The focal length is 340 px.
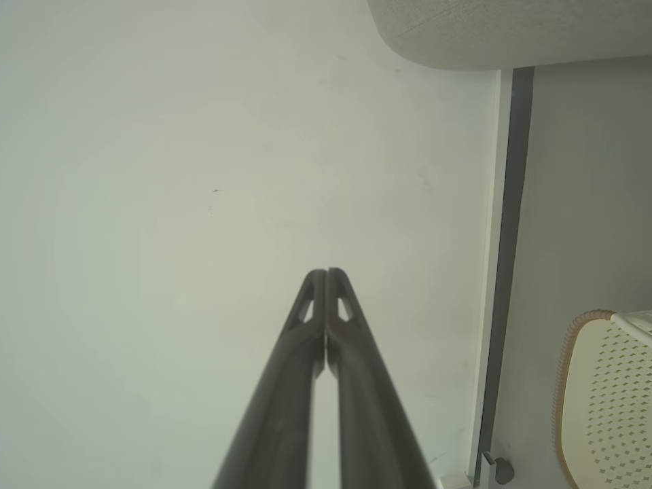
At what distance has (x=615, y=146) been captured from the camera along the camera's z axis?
0.420 meters

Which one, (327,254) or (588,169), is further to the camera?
(327,254)

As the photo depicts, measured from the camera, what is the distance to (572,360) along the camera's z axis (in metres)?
0.407

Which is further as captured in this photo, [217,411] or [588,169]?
[217,411]

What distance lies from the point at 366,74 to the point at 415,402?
72.3 centimetres

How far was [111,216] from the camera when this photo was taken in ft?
1.840

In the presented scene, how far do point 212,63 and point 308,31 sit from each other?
5.91 inches

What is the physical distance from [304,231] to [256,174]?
0.129 metres

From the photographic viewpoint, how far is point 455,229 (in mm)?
659

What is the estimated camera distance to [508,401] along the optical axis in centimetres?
67.3

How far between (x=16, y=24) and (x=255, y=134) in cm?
34.4

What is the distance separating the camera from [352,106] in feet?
1.843

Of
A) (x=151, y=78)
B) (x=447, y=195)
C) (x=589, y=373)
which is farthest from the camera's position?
(x=447, y=195)

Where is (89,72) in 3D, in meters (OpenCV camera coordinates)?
(-0.338, -0.247, 0.495)

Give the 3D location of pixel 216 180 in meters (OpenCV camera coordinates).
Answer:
(-0.181, -0.105, 0.568)

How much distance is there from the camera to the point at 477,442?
789mm

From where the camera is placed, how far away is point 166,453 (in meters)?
0.732
